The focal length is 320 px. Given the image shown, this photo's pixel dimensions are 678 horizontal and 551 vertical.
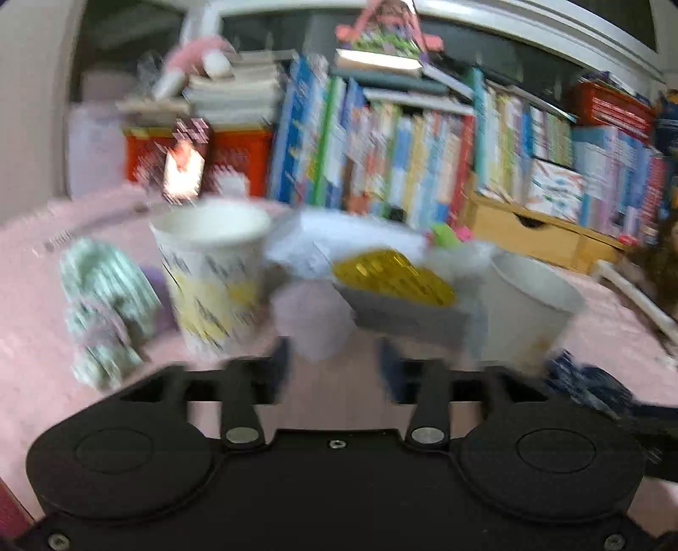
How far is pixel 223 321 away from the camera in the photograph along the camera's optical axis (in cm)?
17.8

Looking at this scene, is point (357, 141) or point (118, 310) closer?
point (118, 310)

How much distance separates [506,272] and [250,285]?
16.7 centimetres

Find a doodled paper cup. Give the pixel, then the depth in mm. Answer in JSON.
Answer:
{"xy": [212, 271], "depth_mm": 158}

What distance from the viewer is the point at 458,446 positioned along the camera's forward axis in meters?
0.054

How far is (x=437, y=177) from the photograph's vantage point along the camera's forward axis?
54.6 cm

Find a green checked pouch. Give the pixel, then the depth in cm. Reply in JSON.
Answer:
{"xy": [106, 297], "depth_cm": 14.4}

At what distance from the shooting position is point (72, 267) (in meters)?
0.137

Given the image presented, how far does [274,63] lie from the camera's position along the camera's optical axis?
19.49 inches

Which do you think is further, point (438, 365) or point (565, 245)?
point (565, 245)

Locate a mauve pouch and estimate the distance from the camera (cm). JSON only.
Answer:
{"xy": [314, 322], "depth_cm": 19.5}

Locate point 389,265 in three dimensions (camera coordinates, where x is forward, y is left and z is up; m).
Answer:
(0.290, -0.048, 0.001)

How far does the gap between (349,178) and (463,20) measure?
494 mm

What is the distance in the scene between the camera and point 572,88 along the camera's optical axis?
0.490 metres

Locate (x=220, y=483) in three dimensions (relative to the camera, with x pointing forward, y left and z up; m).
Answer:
(0.044, 0.021, -0.039)

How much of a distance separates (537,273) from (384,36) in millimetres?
570

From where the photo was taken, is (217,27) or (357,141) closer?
(357,141)

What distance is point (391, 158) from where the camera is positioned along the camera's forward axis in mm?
554

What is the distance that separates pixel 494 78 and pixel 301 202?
0.454 meters

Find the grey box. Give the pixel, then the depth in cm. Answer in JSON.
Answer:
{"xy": [407, 322], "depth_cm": 23.5}

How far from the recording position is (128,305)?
0.155 meters
